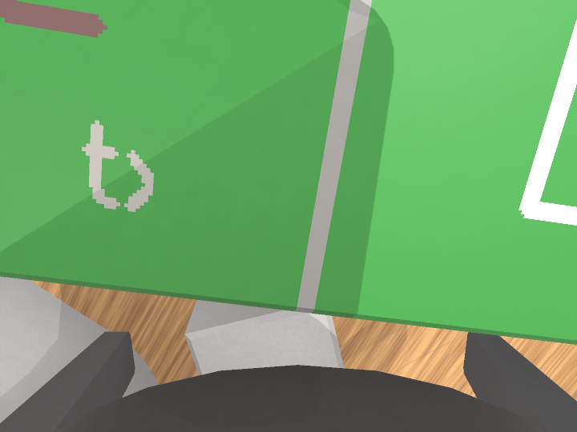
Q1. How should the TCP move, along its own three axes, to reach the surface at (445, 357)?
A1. Right 5.0 centimetres / down 2.5 centimetres / forward 3.2 centimetres

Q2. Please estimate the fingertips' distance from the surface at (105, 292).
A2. Approximately 6.5 centimetres

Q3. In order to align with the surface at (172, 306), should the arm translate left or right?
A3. Left

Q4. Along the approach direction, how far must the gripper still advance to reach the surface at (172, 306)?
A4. Approximately 2.8 centimetres

